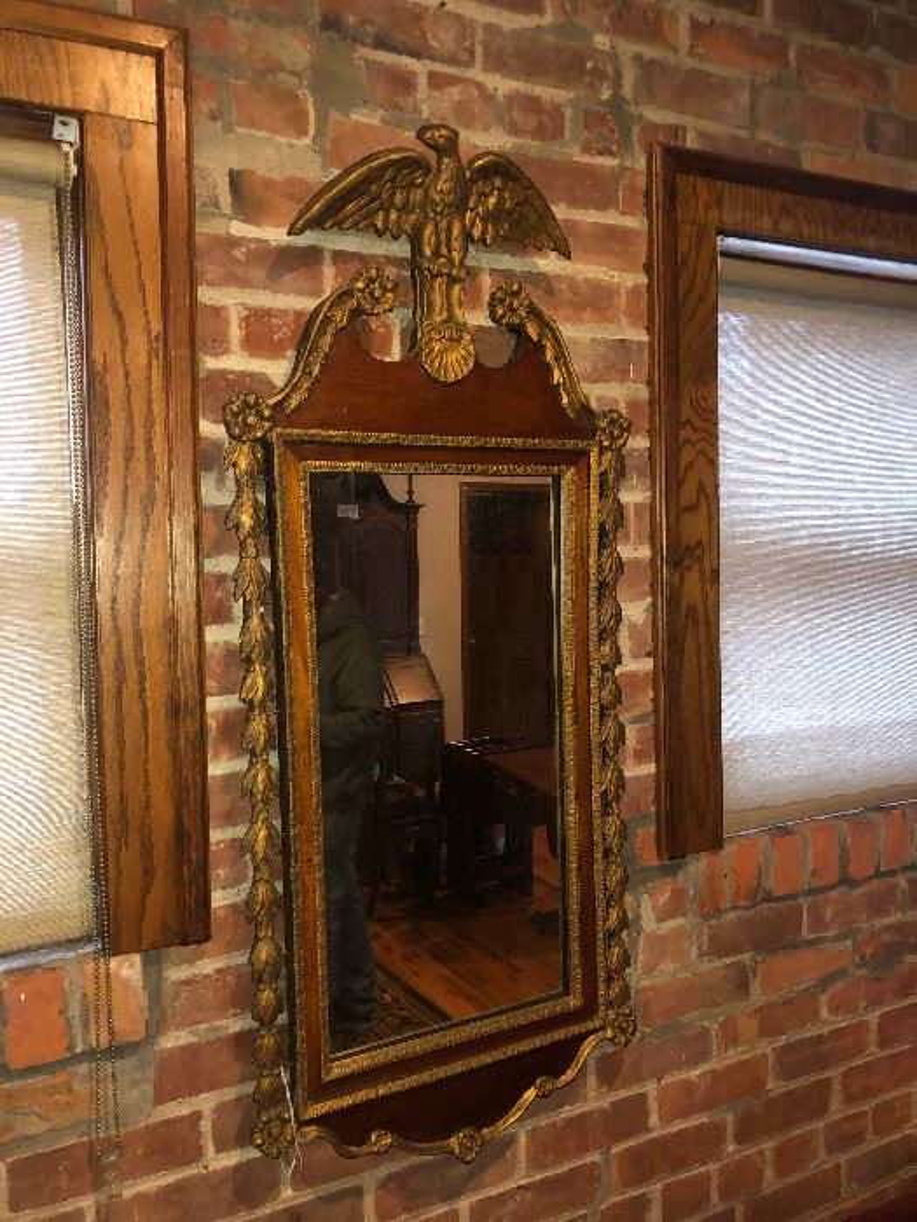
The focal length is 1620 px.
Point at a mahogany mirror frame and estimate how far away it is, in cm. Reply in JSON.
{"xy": [280, 686], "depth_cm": 169.7}
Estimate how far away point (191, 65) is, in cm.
167.4
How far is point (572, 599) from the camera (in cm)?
187.6
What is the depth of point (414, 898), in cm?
177.0
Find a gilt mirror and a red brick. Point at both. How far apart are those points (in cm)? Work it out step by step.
Gilt mirror: pixel (427, 690), depth ≈ 178.0 cm
Red brick: pixel (81, 1161), depth ≈ 168.2 cm
Difference across the image ≈ 60.3 cm
Depth difference = 178.0 - 168.2 = 9.8 cm
Total distance = sqrt(difference across the image^2 + depth difference^2) = sqrt(60.3^2 + 9.8^2) = 61.1 cm
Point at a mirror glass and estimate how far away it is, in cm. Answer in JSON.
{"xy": [441, 744], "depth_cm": 180.4}
